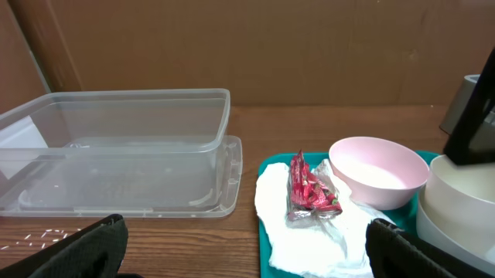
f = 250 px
Operator: The white napkin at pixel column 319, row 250, relative to the gripper: left side or right side? Answer in JSON.
Robot: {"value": "right"}
Operator: The red snack wrapper, relative to the gripper: left side or right side? Answer in JSON.
Robot: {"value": "right"}
Operator: How far forward along the gripper's pointing direction does the red snack wrapper sit relative to the gripper's fingertips in inches? Answer in JSON.
Robot: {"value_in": 6.5}
Operator: fingertips to the white napkin, forward component along the gripper's pointing direction only in inches? Answer in JSON.
Robot: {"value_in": 4.3}
Operator: Using the camera on my hand, how far up or down is the white napkin from where I point in inches? Answer in JSON. Use signs: + is up.
Robot: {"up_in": -5.6}
